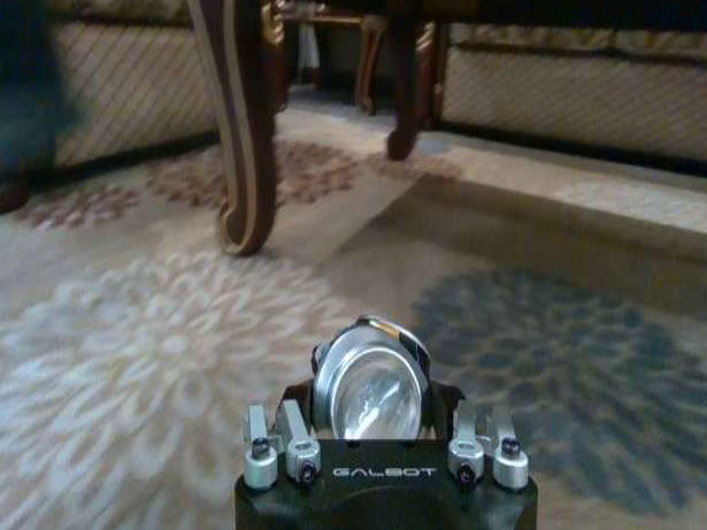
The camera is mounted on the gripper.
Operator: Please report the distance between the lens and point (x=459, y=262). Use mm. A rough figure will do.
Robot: 646
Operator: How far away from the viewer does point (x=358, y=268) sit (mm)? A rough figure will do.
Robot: 615
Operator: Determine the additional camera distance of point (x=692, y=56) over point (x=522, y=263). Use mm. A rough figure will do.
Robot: 617
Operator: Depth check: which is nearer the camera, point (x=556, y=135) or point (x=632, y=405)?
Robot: point (x=632, y=405)
